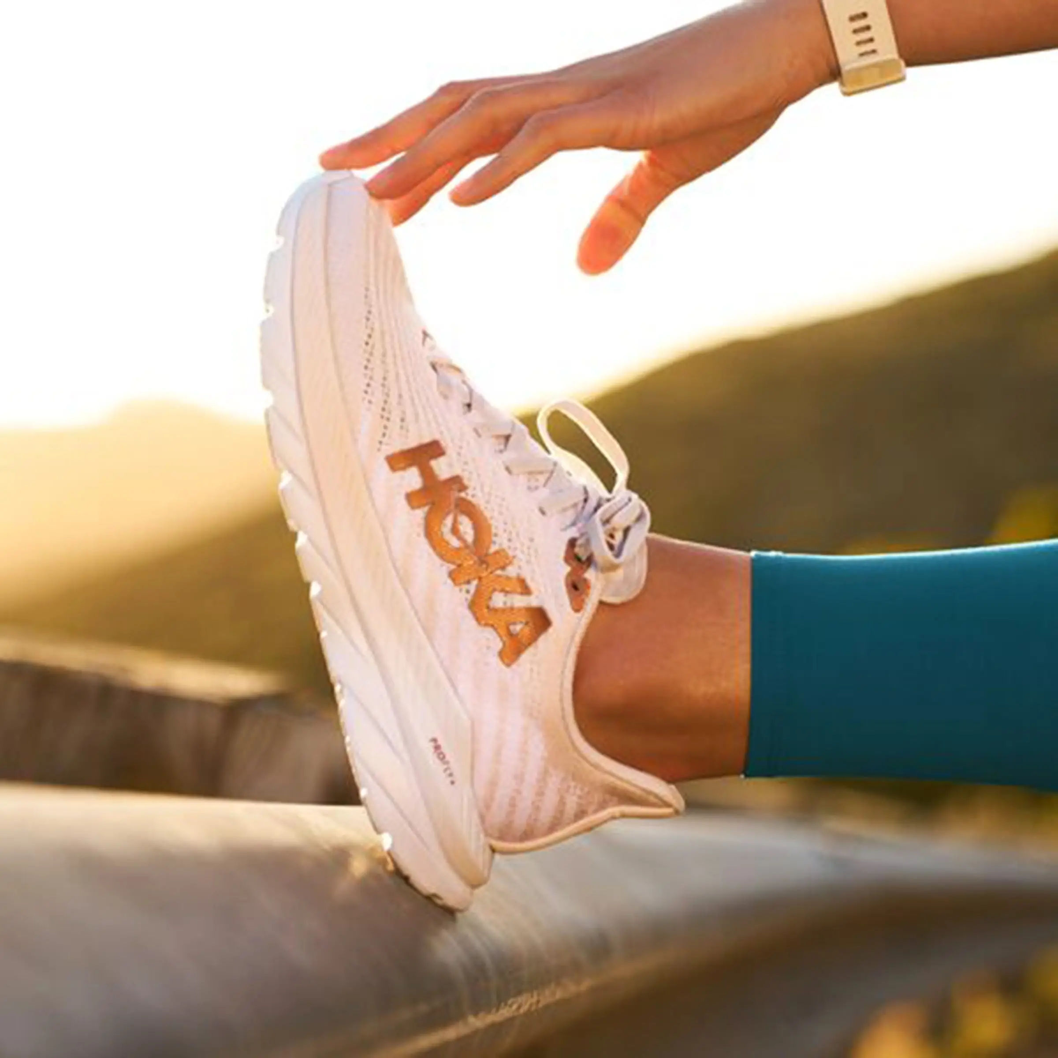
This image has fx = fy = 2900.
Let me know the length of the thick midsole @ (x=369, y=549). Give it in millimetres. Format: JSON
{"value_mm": 265}
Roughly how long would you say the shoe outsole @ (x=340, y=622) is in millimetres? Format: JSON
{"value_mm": 264}
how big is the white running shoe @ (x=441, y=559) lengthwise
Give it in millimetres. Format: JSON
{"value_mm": 266}
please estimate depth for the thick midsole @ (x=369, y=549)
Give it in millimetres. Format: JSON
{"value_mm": 1086}
